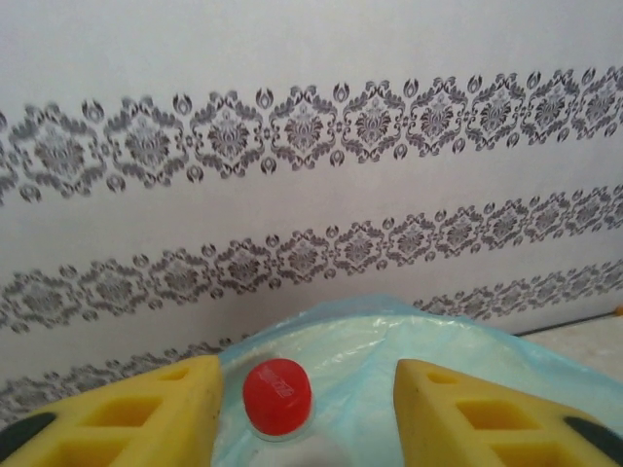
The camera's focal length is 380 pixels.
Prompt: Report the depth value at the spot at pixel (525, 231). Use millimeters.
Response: 453 mm.

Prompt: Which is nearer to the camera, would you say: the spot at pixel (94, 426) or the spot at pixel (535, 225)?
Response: The spot at pixel (94, 426).

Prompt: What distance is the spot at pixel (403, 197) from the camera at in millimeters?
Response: 375 mm.

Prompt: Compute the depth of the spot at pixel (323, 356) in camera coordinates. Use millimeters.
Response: 210 mm.

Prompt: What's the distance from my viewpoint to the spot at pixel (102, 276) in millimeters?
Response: 339 mm.

